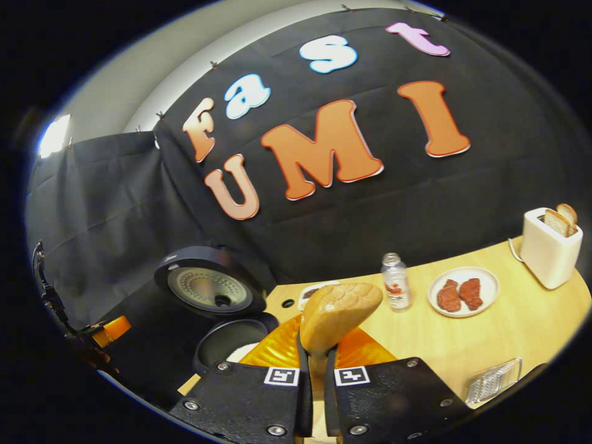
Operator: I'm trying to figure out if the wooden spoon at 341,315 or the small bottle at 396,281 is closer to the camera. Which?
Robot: the wooden spoon
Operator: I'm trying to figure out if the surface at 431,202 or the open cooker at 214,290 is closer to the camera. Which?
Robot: the open cooker at 214,290
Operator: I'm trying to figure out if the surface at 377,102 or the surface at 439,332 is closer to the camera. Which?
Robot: the surface at 439,332
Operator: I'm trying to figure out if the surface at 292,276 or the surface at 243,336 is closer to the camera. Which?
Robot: the surface at 243,336
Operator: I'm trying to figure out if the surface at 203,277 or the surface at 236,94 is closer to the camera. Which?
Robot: the surface at 203,277
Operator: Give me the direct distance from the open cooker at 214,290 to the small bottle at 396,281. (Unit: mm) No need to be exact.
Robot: around 421 millimetres
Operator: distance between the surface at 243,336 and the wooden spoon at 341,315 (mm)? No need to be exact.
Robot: around 614 millimetres
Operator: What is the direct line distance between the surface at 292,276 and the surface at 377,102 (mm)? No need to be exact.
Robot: around 897 millimetres
